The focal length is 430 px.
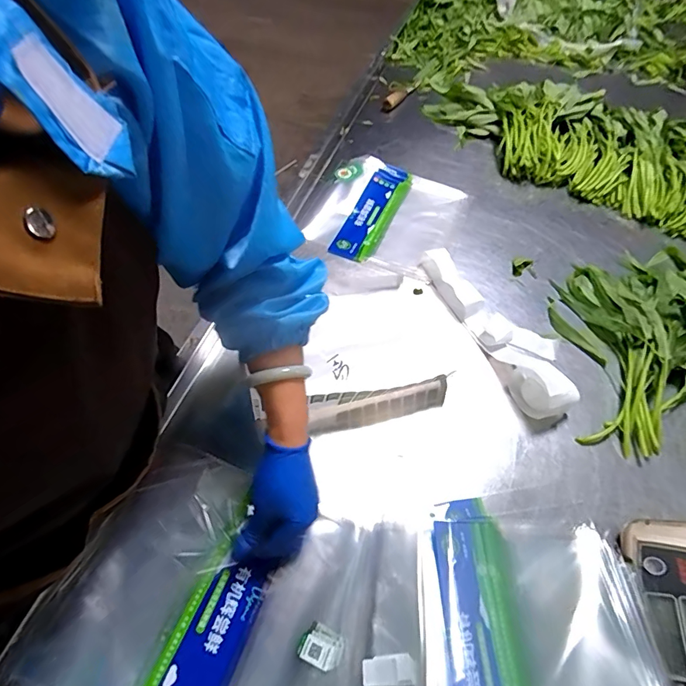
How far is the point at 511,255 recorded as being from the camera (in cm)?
79.0

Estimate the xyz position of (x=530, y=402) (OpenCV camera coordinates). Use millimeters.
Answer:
(262, 83, 604)

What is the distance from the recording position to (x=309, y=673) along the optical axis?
42.0 centimetres

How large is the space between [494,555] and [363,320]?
362 mm

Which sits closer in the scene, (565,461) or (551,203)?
(565,461)

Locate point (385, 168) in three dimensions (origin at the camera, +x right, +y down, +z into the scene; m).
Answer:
(0.088, -0.359, 0.887)

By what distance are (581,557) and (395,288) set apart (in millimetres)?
447

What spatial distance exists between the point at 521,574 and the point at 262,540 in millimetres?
288

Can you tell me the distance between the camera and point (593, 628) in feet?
1.49

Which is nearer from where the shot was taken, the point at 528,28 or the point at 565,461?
the point at 565,461

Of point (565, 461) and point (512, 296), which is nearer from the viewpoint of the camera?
point (565, 461)

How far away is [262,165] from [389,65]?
103.1 cm

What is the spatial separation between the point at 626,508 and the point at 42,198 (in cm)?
64.3

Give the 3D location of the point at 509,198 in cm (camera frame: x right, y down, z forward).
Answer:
(35.5, -30.7, 92.0)

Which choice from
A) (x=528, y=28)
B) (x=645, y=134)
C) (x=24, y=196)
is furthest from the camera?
(x=528, y=28)

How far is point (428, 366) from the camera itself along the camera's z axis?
0.65m

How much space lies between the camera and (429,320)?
27.68 inches

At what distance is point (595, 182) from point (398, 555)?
2.733 ft

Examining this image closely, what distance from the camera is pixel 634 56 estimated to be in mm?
1244

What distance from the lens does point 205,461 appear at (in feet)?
1.66

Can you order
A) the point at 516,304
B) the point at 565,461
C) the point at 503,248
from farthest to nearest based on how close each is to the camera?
1. the point at 503,248
2. the point at 516,304
3. the point at 565,461

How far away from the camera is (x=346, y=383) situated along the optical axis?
0.62 meters

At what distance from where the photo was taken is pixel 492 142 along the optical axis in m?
0.99
